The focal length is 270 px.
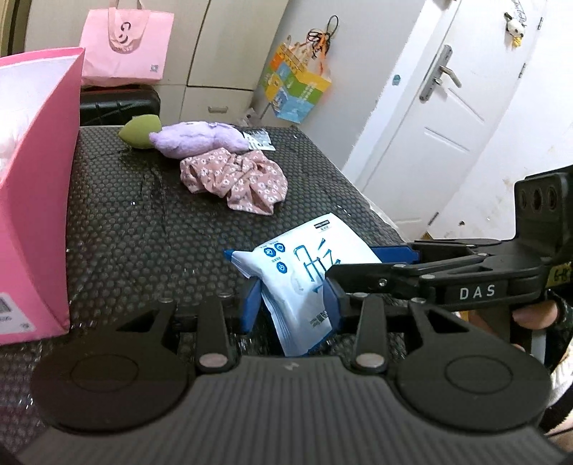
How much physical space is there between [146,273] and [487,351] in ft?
0.631

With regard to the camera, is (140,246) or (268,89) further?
(268,89)

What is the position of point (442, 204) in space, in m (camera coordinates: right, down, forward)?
(0.904, -0.102, 1.404)

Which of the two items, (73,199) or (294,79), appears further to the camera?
(294,79)

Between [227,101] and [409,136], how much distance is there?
0.797m

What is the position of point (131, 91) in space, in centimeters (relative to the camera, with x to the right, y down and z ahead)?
(-51.5, -42.3, 68.3)

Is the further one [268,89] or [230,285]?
[268,89]

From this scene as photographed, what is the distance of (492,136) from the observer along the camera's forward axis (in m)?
1.132

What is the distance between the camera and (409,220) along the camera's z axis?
52.50 inches

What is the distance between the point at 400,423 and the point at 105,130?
0.384 meters

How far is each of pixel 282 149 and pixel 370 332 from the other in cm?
33.4

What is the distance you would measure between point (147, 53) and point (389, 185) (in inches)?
39.75

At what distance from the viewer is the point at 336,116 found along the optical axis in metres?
0.812

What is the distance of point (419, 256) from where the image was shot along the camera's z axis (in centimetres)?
21.1

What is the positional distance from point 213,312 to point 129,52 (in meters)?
0.904

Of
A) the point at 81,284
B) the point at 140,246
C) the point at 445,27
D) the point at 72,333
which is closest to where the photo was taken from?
the point at 72,333

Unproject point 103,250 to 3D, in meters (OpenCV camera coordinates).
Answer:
(-0.138, 0.021, 0.163)

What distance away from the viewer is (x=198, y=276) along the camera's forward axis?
0.182 m

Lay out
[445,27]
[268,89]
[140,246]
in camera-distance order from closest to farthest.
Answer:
[140,246] < [445,27] < [268,89]

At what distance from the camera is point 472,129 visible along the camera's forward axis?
3.268 feet

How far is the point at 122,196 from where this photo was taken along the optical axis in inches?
8.21

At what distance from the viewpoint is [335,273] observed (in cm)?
15.4

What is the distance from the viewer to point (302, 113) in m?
0.871
